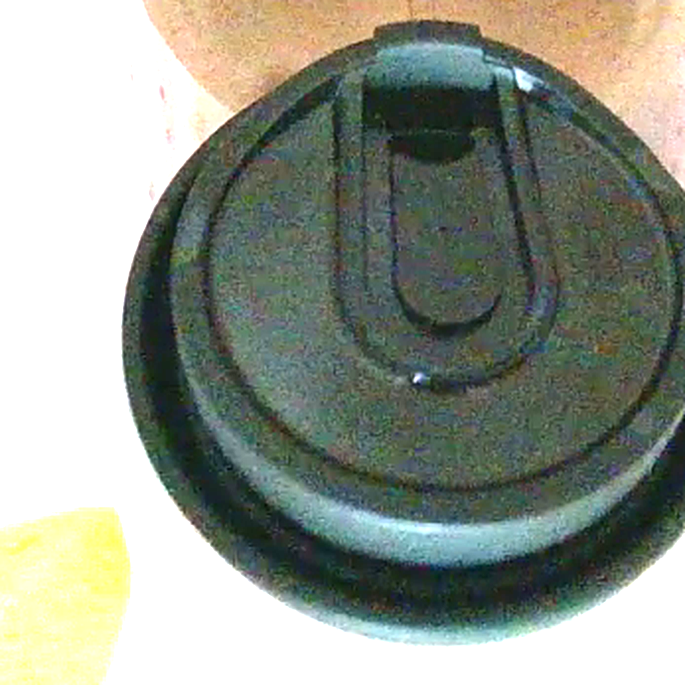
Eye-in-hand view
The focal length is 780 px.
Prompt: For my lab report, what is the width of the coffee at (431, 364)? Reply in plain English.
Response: Somewhere near 8.0 cm.

